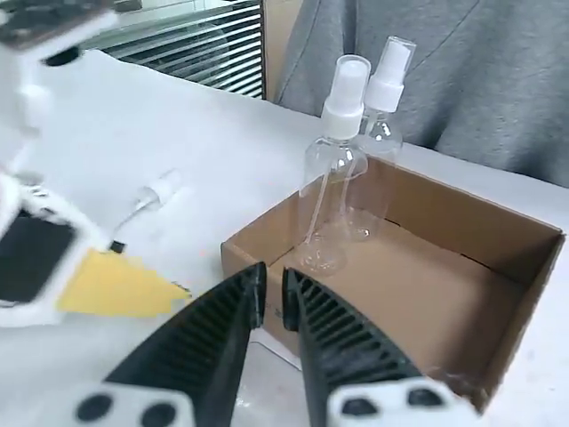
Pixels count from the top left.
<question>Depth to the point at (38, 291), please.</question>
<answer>13.8cm</answer>
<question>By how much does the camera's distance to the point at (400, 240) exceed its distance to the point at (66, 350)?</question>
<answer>8.2cm</answer>
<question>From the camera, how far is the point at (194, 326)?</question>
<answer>10.1cm</answer>
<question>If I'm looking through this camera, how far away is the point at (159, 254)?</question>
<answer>29.8cm</answer>
